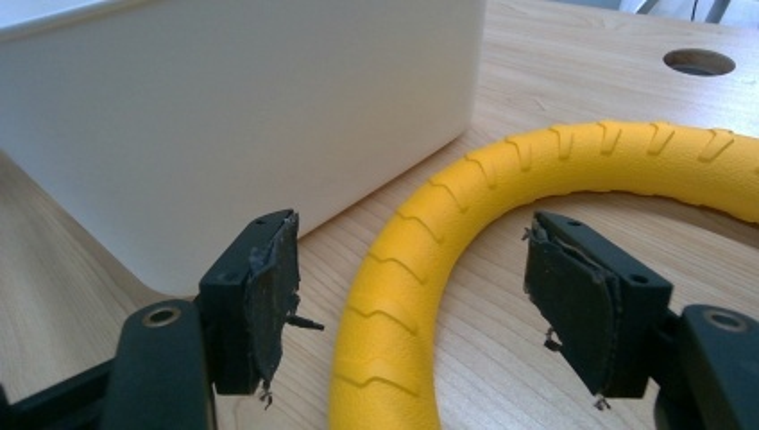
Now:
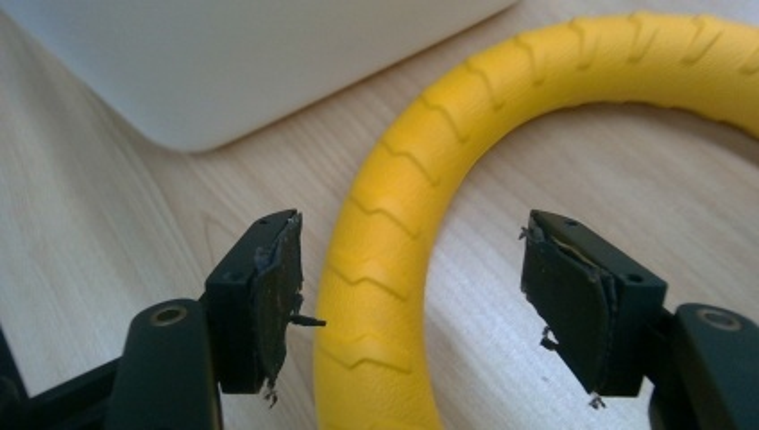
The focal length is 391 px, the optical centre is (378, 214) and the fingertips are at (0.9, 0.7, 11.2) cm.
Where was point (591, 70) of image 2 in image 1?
[570, 161]
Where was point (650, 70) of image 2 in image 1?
[622, 161]
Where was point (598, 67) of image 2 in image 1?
[576, 158]
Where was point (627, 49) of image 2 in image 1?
[598, 144]
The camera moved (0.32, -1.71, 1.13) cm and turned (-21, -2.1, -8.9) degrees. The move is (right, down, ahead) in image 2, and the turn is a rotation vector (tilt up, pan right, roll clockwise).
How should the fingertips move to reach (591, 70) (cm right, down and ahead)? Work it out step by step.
In image 1: (570, 161)
Lens distortion: too large to triangulate
Depth ≈ 17.1 cm
Right of the camera = (x - centre x) · depth / focal length = (591 - 378) · 17.1 / 391 = 9.3 cm
Down from the camera = (y - centre y) · depth / focal length = (70 - 214) · 17.1 / 391 = -6.3 cm
Offset = (right, down, depth) - fingertips = (9.3, -6.3, 17.1) - (0.9, 0.7, 11.2) = (8.4, -7.0, 5.9) cm
Between the fingers? no
